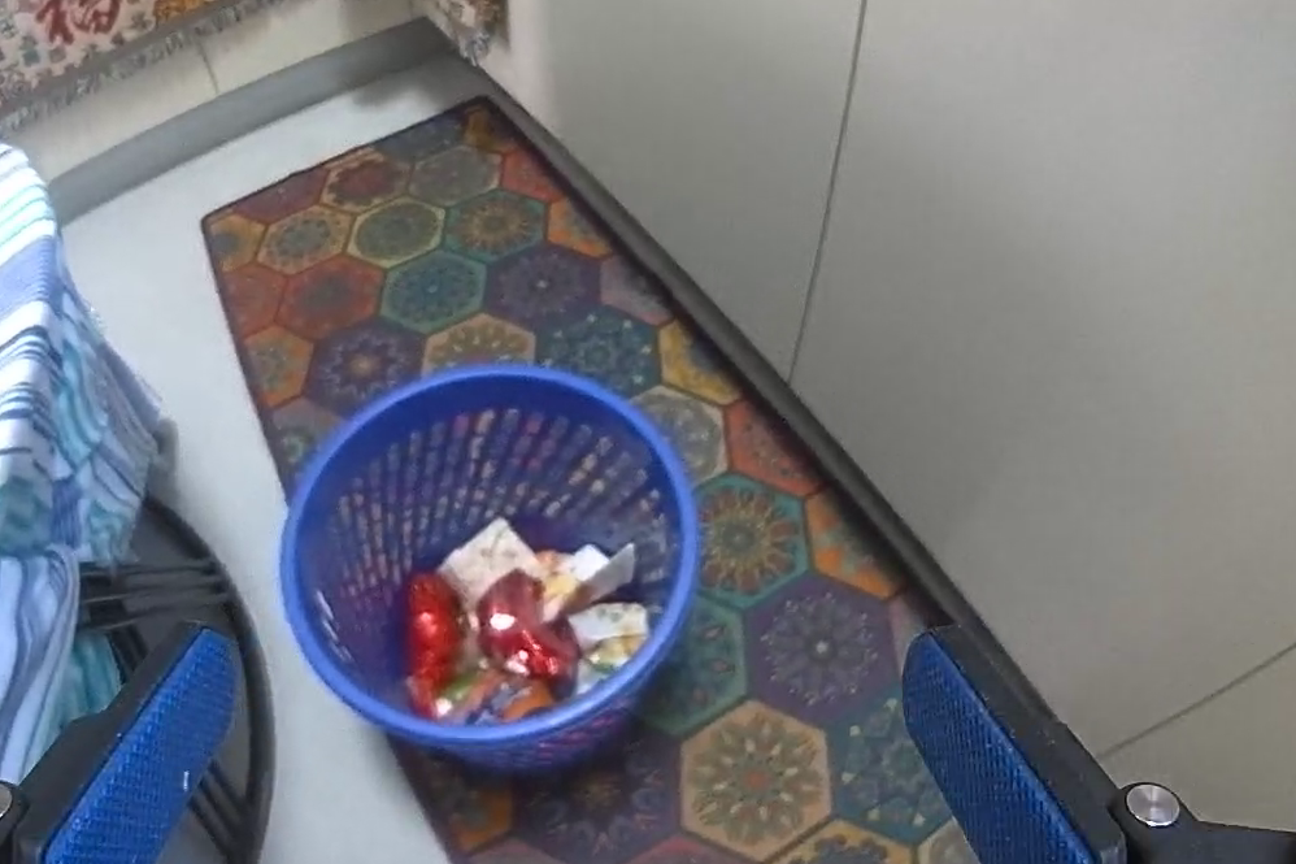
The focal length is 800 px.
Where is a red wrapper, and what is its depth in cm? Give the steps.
Position in the image: (514, 630)
Edges: (482, 602), (578, 654)
Size in the image = sqrt((578 - 482)^2 + (654 - 602)^2) = 109 px
Real size: about 8.4 cm
Depth = focal length * real size / size in the image = 800 * 8.4 / 109 = 61.7 cm
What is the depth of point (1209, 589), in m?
0.29
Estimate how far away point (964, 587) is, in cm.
52.0
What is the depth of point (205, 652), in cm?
10.0
